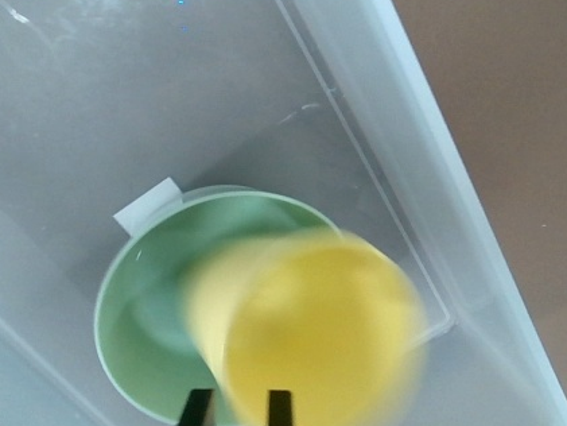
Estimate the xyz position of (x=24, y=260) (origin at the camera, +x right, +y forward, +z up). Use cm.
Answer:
(-13.0, 25.8, -2.4)

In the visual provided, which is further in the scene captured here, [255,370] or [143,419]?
[143,419]

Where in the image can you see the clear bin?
(431, 204)

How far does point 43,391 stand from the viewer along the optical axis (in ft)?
0.959

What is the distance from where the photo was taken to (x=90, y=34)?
0.219 meters

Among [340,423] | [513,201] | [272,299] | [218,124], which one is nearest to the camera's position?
[340,423]

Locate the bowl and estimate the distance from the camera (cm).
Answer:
[142,325], 26.0 cm

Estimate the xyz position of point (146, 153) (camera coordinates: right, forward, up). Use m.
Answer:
(-0.065, 0.244, 0.028)

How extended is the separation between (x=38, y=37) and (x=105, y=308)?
0.123m

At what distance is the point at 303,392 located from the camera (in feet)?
0.657

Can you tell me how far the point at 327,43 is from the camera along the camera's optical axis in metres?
0.235

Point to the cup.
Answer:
(315, 332)

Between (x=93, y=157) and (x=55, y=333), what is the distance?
0.343 feet

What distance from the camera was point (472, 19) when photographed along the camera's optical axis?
0.240 m

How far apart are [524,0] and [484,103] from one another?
0.157ft

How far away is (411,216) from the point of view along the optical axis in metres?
0.279

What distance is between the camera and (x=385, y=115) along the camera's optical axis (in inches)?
9.97

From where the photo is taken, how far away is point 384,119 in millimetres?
254

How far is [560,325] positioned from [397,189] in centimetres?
15.3

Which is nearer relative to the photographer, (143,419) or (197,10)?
(197,10)
